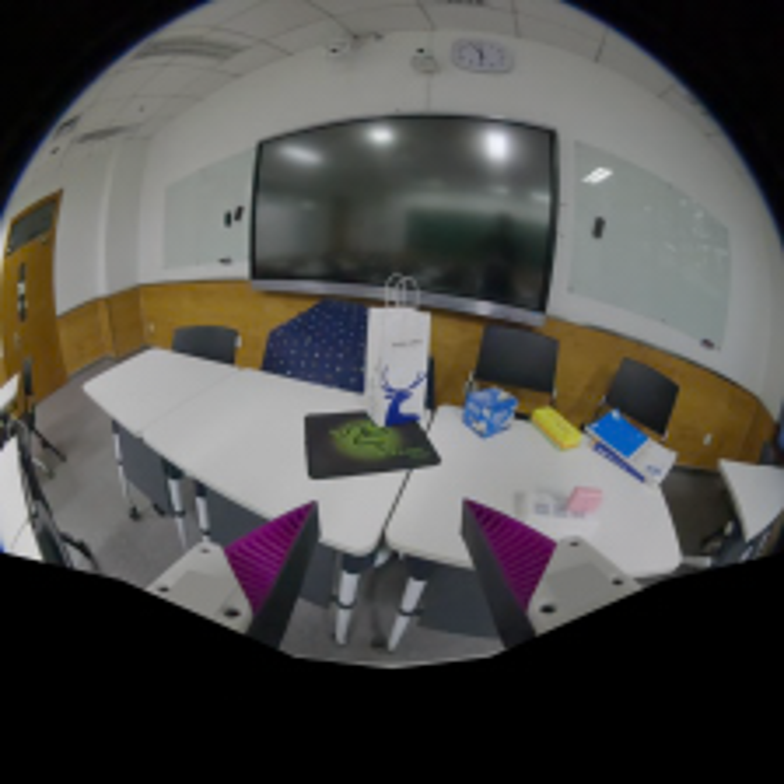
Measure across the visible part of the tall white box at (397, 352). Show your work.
Actual size: about 29.0 cm
Opposite edges: (397, 306), (397, 421)
Size in pixels = 421 - 306 = 115 px
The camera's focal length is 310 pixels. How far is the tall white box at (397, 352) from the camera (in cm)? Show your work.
Depth = focal length * actual size / size in pixels = 310 * 29.0 / 115 = 78.2 cm
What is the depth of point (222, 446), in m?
0.649
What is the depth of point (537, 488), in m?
0.603
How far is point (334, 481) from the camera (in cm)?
59.6
